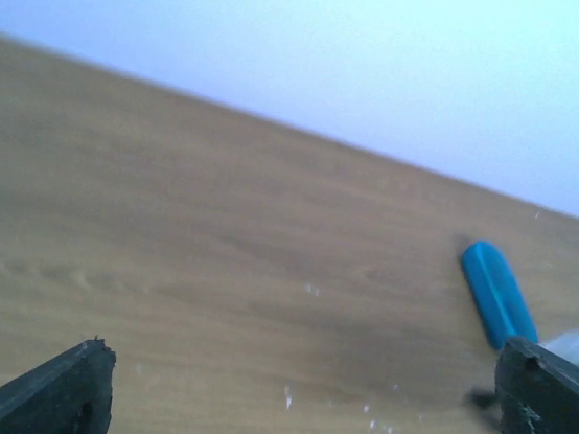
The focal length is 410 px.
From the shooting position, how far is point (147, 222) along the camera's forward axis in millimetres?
435

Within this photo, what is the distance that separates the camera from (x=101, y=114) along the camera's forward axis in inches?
19.29

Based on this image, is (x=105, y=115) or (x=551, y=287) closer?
(x=105, y=115)

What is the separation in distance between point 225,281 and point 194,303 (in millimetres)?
40

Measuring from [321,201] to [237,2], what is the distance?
10.12 inches

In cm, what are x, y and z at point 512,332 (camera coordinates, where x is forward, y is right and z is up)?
(49.7, 27.7, -14.3)

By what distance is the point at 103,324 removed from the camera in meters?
0.364

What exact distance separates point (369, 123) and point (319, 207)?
0.160 m

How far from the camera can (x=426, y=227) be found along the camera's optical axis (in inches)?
23.59

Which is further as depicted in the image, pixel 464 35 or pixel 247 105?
pixel 247 105

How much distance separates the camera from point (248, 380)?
1.259ft

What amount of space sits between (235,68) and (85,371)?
0.497 meters

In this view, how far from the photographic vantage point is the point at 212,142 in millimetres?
531

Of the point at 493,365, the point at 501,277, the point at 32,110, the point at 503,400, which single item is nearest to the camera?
the point at 503,400

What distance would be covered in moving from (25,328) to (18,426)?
1.077 ft

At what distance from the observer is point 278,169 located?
54.9 centimetres

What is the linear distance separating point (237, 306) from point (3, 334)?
198mm

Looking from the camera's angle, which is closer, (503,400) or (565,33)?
(503,400)

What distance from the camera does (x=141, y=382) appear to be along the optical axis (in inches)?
13.79

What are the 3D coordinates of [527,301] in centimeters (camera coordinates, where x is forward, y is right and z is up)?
(59.5, 35.3, -12.6)

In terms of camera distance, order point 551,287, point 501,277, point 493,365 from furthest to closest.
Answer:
point 551,287 > point 501,277 > point 493,365

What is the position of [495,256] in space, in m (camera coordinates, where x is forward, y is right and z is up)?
(0.562, 0.288, -0.055)

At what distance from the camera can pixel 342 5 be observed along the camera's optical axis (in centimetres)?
45.9
